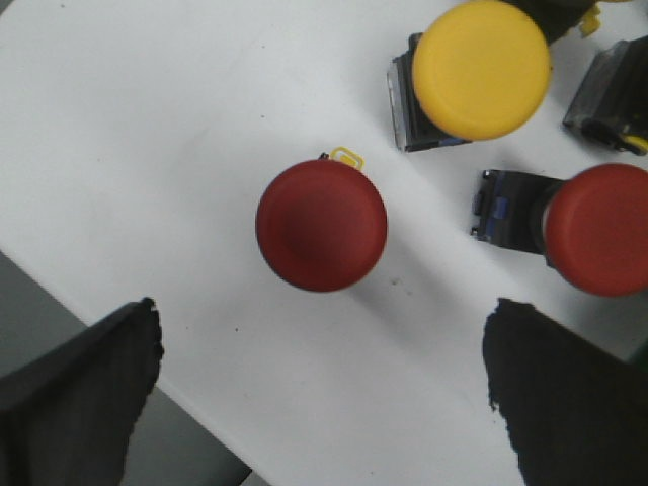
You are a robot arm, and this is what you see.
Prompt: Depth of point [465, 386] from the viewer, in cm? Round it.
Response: Somewhere near 22 centimeters.

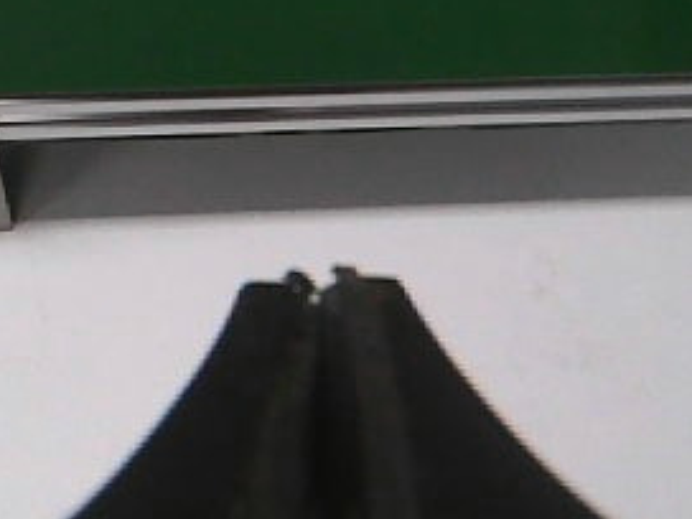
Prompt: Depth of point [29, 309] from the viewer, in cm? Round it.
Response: Somewhere near 37 centimeters.

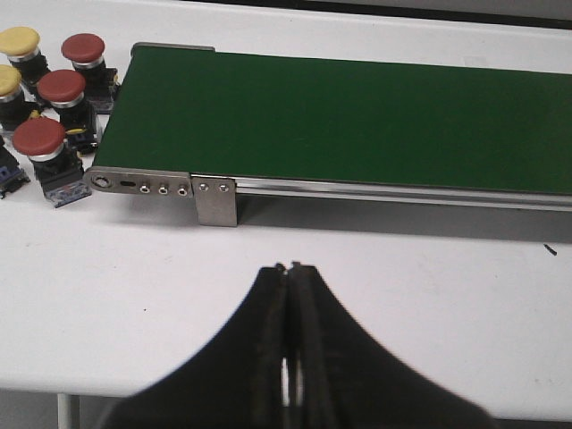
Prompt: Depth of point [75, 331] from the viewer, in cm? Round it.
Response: Somewhere near 33 centimeters.

